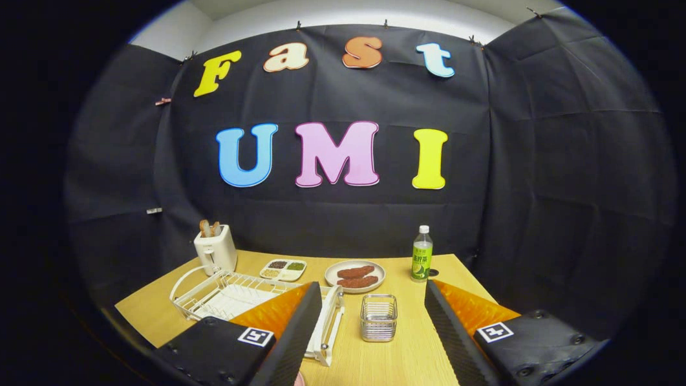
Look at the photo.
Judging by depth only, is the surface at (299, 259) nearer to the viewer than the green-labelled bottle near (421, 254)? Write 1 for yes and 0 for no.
0
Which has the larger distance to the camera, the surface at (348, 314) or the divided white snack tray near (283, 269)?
The divided white snack tray near (283, 269)
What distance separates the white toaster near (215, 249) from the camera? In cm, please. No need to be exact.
62 cm
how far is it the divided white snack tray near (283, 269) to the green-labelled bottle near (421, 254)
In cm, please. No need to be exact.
49 cm
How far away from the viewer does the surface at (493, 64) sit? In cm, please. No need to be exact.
71 cm
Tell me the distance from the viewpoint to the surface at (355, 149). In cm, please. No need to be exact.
86 cm
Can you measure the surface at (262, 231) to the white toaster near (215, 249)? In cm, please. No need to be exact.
30 cm
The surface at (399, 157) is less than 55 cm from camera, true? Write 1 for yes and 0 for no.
0
